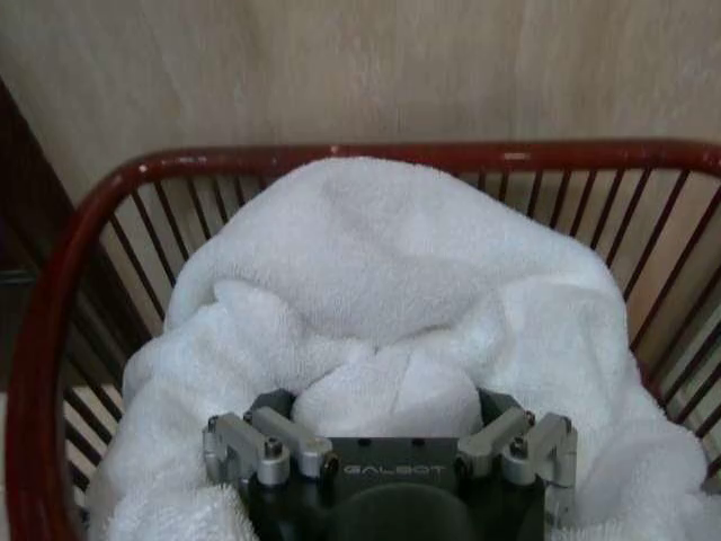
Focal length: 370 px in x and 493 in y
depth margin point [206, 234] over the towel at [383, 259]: 74 mm
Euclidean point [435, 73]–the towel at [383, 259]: 94 mm
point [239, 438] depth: 131 mm
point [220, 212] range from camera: 259 mm
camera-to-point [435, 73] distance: 219 mm
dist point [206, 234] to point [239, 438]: 169 mm
